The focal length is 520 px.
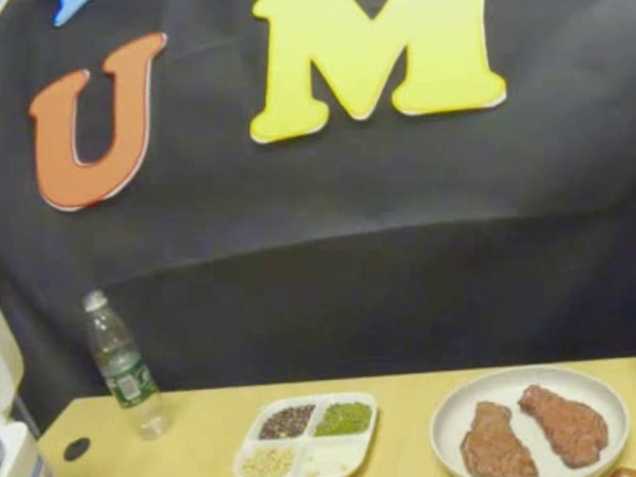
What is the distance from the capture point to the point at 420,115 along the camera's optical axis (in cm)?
69.6

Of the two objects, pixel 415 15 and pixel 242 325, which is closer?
pixel 415 15

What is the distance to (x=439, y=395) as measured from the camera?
1.866ft

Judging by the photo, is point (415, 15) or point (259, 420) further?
point (415, 15)

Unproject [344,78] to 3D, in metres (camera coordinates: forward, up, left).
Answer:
(0.729, 0.264, -0.011)

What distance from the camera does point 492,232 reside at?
2.208 feet

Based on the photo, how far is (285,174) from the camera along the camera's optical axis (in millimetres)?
761

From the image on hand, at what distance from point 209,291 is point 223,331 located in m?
0.075

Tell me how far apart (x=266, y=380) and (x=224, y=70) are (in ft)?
1.829

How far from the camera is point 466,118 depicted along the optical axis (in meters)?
0.674

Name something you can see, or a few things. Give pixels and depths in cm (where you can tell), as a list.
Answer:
- small bottle [118,363]
- divided seasoning tray [307,436]: 54.2 cm

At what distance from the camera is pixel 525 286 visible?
668 mm

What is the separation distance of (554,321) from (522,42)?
0.469 metres

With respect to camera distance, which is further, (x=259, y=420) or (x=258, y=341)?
(x=258, y=341)

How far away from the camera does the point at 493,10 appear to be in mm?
652

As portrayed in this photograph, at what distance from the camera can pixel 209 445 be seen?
604 mm

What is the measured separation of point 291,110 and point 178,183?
8.25 inches

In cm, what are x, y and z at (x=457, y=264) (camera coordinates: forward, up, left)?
(69.5, -4.2, -19.4)
